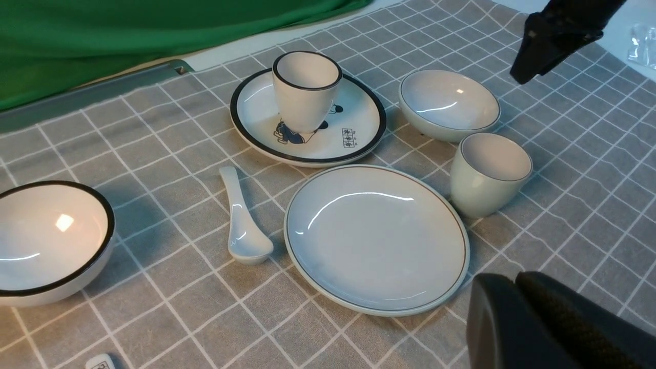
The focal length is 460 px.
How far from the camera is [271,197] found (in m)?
0.488

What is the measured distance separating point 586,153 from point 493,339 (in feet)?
1.988

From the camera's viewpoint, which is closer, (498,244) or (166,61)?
(498,244)

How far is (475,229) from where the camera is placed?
0.497 metres

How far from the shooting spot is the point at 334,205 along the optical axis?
19.06 inches

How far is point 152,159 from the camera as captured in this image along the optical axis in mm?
500

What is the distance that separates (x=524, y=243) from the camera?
0.494 m

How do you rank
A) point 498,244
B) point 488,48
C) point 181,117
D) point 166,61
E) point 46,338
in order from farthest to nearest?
point 488,48, point 166,61, point 181,117, point 498,244, point 46,338

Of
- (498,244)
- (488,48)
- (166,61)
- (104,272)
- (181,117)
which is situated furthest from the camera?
(488,48)

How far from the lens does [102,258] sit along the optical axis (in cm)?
36.2

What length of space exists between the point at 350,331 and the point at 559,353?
0.326m

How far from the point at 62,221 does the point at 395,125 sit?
38.9 cm

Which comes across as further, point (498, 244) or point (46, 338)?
point (498, 244)

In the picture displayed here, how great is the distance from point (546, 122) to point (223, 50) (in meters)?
0.466

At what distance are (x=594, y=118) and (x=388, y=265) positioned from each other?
17.07 inches

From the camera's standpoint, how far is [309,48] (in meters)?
0.698

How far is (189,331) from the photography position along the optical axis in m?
0.379

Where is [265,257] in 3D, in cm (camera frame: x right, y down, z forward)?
(-5.7, 6.0, 41.2)

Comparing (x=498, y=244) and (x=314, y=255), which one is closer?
(x=314, y=255)

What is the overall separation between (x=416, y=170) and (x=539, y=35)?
18.8cm

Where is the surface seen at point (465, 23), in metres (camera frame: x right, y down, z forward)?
(0.240, -0.295, 0.822)

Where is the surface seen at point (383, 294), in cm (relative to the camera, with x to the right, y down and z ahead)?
(4.8, 9.5, 41.8)

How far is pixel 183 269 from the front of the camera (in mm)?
416
